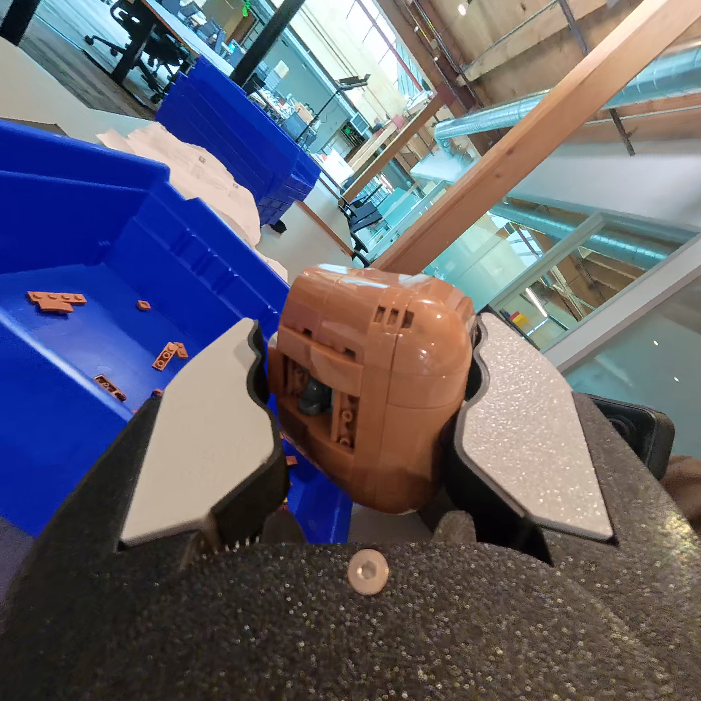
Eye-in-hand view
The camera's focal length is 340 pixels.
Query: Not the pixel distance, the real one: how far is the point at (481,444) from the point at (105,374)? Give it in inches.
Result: Approx. 10.0 in
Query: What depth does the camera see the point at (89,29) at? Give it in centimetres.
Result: Approx. 360.6 cm
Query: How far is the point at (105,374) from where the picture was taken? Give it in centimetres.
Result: Approx. 23.9 cm
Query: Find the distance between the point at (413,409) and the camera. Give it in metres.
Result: Approx. 0.081 m
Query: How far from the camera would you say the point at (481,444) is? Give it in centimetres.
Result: Approx. 7.3 cm
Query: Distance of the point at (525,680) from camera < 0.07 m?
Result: Yes
